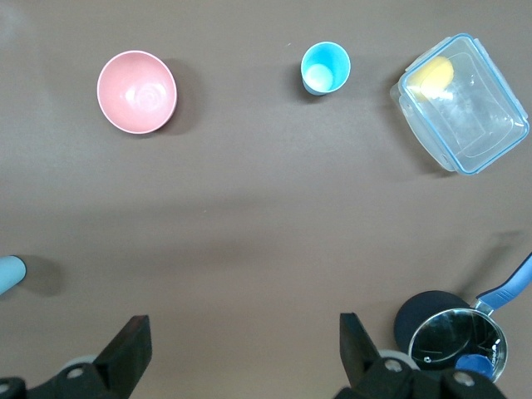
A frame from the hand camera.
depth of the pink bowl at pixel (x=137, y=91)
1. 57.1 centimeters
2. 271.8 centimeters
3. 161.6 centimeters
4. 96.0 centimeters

1. 57.1 centimeters

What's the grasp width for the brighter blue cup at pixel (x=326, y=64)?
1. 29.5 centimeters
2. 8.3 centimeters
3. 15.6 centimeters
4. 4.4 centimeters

2. 8.3 centimeters

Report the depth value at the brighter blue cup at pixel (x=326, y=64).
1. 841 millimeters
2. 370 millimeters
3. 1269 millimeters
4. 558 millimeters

4. 558 millimeters

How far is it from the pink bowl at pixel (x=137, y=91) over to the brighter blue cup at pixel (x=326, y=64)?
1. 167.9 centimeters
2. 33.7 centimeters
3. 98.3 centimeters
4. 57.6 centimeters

2. 33.7 centimeters

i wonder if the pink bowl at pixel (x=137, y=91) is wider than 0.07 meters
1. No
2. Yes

2. Yes

